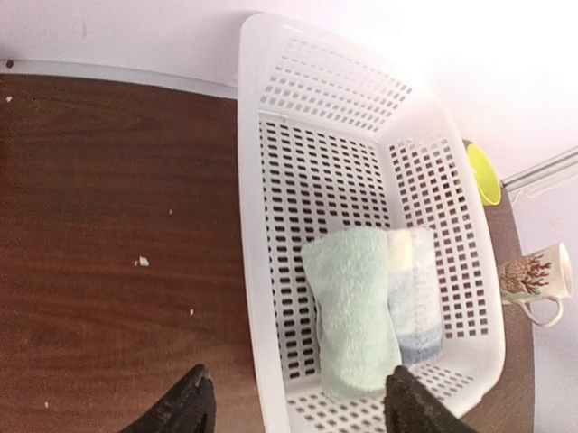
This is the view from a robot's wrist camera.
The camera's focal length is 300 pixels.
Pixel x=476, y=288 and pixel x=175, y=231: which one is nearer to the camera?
pixel x=175, y=231
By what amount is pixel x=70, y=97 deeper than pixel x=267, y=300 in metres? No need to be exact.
0.06
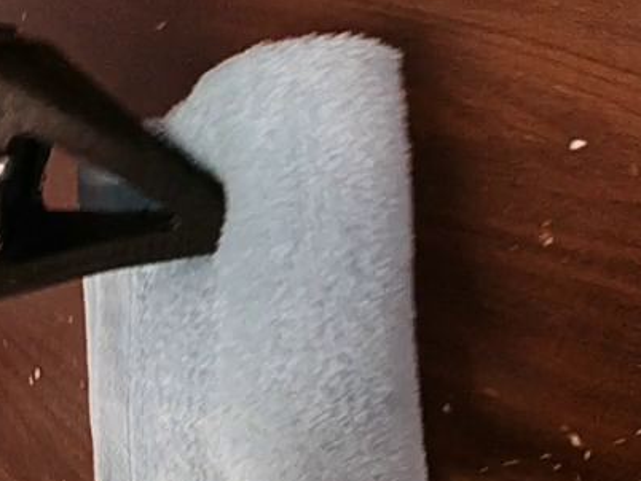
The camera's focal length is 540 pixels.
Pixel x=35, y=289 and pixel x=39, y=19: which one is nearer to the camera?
pixel x=35, y=289
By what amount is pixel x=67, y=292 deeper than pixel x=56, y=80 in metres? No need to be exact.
0.08
